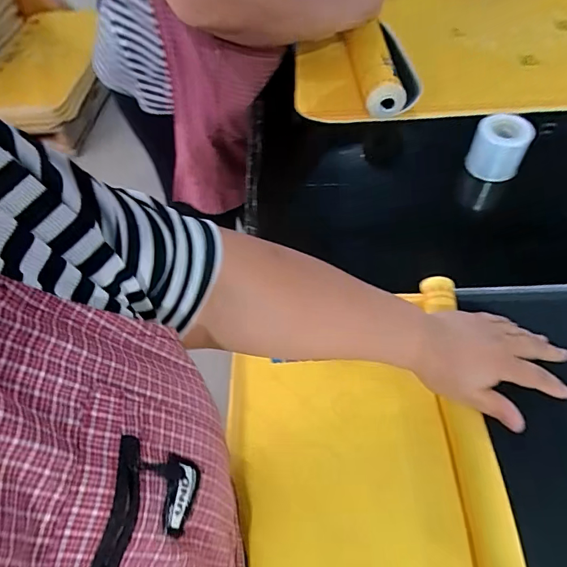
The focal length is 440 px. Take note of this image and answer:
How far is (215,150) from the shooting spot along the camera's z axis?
868 millimetres

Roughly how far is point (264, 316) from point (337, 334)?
0.068m

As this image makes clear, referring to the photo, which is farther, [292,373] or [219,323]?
[292,373]

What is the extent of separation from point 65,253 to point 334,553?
0.357 meters

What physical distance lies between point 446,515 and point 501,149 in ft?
1.489

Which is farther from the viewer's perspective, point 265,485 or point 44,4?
point 44,4

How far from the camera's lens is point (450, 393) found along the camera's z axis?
417 millimetres

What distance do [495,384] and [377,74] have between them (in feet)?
1.681

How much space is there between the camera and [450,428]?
42.2cm

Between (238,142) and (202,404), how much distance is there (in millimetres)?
656

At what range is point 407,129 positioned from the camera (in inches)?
27.87

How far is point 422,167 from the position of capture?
0.639 metres

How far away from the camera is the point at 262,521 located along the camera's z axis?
423mm

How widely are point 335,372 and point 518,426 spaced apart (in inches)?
7.17

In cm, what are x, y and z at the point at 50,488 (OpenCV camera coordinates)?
(-9.5, 8.3, 17.8)

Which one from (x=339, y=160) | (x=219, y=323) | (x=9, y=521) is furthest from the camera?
(x=339, y=160)

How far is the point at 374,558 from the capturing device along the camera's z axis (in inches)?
15.69

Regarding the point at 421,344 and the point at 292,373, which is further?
the point at 292,373

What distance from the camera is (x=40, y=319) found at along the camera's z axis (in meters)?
0.200

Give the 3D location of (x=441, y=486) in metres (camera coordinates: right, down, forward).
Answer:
(0.148, 0.191, 0.410)

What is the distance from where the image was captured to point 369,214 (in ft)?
2.132

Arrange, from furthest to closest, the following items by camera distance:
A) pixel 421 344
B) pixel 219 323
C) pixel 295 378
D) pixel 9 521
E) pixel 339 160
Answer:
pixel 339 160 → pixel 295 378 → pixel 421 344 → pixel 219 323 → pixel 9 521

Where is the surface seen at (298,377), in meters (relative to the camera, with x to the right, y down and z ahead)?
(0.017, 0.104, 0.482)
